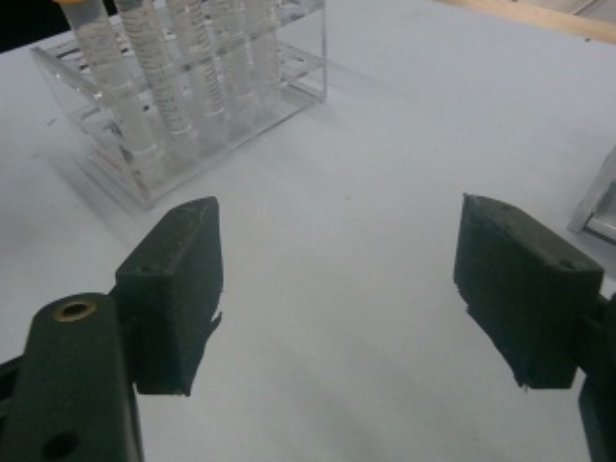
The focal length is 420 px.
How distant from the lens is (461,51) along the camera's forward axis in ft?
1.160

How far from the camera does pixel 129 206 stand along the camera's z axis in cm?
24.6

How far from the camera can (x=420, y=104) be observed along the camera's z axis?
11.90 inches

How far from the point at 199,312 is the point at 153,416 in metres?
0.107

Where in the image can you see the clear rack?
[191,145]

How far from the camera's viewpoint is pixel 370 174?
10.00 inches

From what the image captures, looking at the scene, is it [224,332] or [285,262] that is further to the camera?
[285,262]

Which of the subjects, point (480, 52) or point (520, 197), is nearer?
point (520, 197)

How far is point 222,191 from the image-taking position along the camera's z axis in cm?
25.0

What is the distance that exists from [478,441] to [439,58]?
0.973ft

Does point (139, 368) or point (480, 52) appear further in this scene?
point (480, 52)

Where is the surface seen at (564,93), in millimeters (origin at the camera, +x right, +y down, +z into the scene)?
(187, -100, 302)

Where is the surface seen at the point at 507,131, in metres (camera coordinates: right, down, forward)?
(0.132, -0.066, 0.275)

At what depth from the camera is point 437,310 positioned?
7.47 inches

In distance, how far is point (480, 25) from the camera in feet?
1.256

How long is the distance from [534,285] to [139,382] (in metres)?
0.072

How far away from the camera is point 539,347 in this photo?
74 millimetres

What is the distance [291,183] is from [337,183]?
0.028m
